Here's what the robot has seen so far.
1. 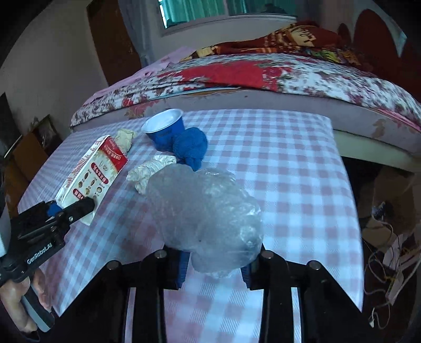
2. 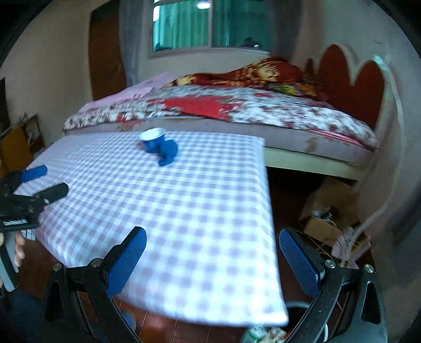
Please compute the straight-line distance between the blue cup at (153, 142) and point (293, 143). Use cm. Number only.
53.1
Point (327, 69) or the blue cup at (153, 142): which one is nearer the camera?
blue cup at (153, 142)
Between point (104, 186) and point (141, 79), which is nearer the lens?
point (104, 186)
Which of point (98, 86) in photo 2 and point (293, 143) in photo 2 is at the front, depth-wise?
point (293, 143) in photo 2
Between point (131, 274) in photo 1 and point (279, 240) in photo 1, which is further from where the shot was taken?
point (279, 240) in photo 1
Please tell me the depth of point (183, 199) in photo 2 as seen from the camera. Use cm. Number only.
30.7
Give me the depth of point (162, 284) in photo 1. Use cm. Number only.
6.2
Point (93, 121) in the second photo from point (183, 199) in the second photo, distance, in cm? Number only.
77.9
